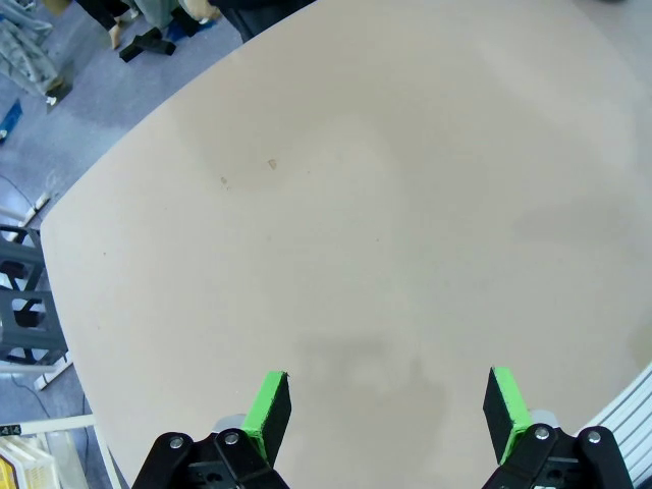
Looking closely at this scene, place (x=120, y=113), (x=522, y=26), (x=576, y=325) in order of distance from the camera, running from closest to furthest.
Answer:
(x=576, y=325)
(x=522, y=26)
(x=120, y=113)

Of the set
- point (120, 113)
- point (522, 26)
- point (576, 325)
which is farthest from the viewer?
point (120, 113)

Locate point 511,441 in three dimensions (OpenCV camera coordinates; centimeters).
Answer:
(5.4, 5.6, 8.7)

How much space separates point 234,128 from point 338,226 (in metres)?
0.171

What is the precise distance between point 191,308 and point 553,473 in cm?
36.2

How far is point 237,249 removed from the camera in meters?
0.369

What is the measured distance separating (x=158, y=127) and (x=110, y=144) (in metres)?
1.545

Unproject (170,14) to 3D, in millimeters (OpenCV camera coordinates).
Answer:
(-869, -1323, 1649)

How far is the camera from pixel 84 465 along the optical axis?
1.309m

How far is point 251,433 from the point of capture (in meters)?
0.095

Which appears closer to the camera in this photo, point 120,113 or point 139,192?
point 139,192

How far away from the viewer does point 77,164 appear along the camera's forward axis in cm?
167.2

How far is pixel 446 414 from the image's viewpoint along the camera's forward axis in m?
0.295

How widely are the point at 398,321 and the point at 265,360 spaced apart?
13.2 cm

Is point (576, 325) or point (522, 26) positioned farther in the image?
point (522, 26)

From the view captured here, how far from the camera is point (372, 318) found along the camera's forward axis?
1.072ft

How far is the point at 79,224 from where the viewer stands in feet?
1.425

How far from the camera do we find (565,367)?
276mm

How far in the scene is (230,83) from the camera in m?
0.414

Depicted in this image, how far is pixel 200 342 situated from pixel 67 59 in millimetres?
2802

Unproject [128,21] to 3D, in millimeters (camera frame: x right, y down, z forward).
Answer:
(-1285, -1494, 1842)

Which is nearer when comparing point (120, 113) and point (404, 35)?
point (404, 35)
